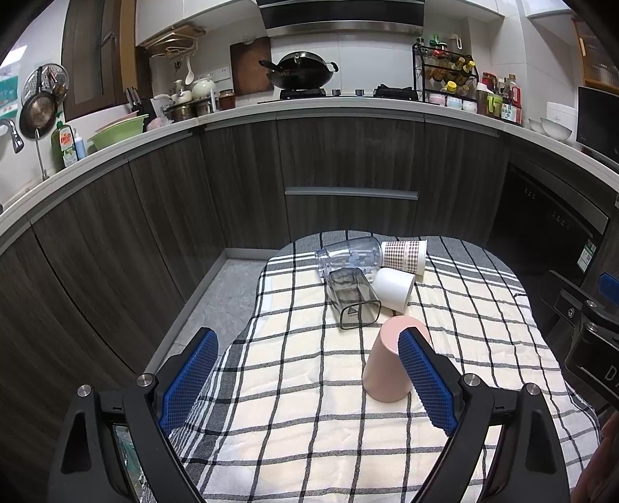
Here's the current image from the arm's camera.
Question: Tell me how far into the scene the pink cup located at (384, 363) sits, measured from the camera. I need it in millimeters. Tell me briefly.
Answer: About 237 millimeters from the camera.

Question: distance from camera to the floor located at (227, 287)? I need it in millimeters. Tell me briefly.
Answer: Roughly 1219 millimeters.

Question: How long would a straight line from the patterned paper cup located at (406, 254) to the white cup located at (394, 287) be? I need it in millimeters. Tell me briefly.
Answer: Looks like 106 millimeters.

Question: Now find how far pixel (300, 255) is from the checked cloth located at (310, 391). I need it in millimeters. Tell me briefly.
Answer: Around 322 millimeters.

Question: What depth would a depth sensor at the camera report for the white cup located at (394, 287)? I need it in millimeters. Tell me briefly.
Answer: 376 millimeters.

